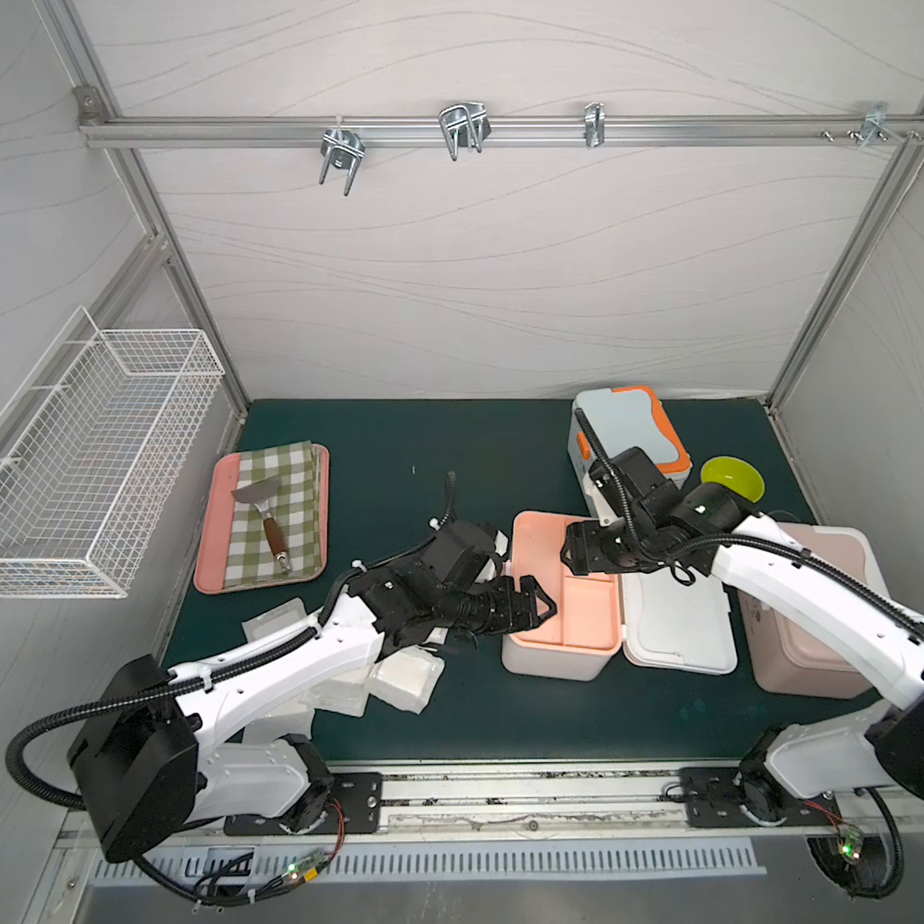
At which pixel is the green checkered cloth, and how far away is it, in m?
(296, 507), 1.050 m
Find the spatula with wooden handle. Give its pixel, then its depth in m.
(267, 489), 1.082 m
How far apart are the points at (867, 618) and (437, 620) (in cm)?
39.2
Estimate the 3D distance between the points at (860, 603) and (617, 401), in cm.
61.3
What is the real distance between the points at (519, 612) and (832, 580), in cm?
34.4
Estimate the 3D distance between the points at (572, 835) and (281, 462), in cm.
80.5
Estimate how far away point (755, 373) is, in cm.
121.6
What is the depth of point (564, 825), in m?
0.74
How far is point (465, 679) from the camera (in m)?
0.85
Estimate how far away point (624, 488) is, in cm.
60.7
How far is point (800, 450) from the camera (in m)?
1.21
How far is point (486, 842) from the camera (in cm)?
73.1
